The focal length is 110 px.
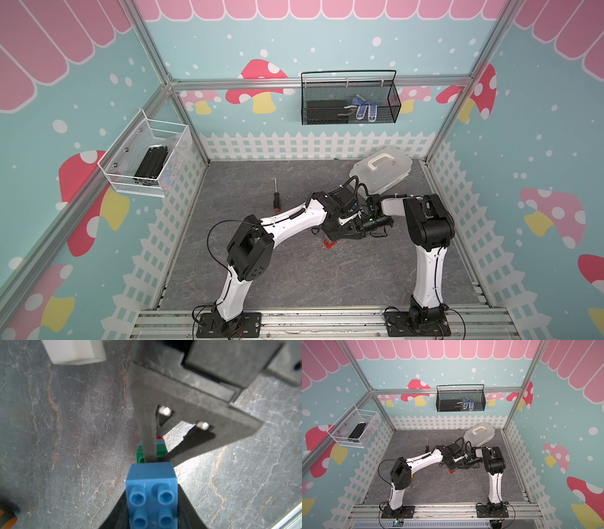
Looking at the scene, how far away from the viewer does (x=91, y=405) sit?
152 mm

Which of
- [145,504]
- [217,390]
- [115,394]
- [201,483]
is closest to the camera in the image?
[217,390]

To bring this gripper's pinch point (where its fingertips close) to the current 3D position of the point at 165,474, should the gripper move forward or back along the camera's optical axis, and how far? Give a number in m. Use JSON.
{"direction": "back", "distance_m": 0.024}

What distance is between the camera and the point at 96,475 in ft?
0.571

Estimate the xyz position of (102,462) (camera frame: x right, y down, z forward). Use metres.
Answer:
(-0.081, 0.046, 0.169)

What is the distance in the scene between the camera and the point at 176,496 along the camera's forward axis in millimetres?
69

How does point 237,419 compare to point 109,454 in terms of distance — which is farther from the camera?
point 109,454

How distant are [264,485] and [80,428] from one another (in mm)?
301

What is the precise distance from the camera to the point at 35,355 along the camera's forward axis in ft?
0.462

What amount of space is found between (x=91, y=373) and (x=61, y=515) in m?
0.239

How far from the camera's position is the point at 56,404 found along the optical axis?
153 mm

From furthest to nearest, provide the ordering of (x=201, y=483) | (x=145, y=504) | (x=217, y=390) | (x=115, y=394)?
(x=201, y=483), (x=115, y=394), (x=145, y=504), (x=217, y=390)

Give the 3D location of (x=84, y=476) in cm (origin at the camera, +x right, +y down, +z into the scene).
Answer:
(-11.3, 7.0, 17.6)

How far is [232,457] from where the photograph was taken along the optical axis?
0.161m

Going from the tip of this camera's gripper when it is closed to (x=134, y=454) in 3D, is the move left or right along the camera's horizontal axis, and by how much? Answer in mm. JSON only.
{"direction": "left", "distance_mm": 28}

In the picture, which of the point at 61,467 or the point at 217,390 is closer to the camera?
the point at 217,390

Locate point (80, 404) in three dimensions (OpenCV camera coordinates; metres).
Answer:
(-0.103, -0.037, 0.152)

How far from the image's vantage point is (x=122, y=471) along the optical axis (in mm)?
171

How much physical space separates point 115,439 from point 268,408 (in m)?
0.221

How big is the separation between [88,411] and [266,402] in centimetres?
25.1

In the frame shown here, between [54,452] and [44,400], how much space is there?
0.247 feet

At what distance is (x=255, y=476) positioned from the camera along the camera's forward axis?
16.6 centimetres

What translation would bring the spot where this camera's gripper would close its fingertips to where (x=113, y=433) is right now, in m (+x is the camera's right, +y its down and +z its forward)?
(-0.058, -0.048, 0.064)

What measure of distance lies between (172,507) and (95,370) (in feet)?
0.557

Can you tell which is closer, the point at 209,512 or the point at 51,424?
the point at 51,424

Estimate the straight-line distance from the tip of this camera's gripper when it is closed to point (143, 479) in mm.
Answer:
35

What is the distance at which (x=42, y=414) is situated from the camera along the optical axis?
6.16 inches
